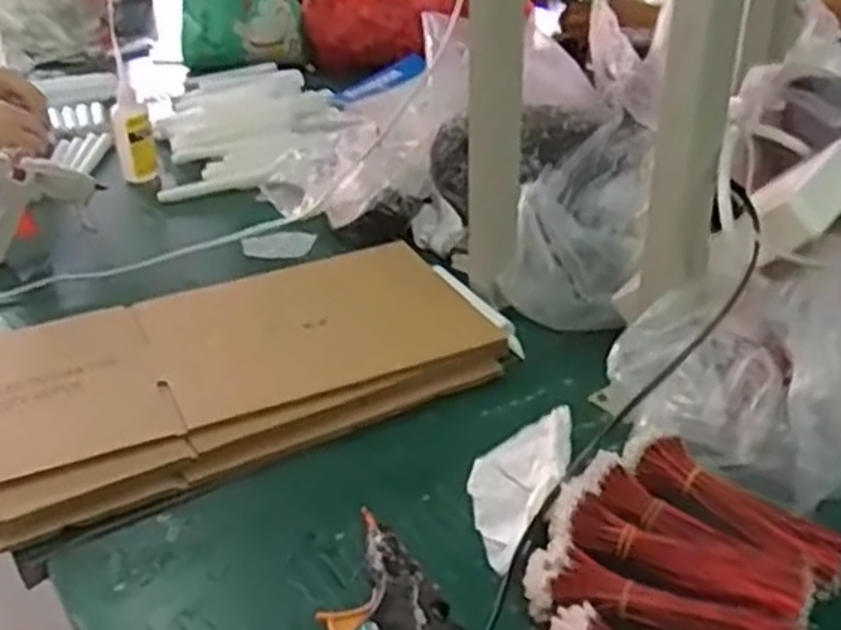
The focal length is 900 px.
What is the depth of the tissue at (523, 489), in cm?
58.8
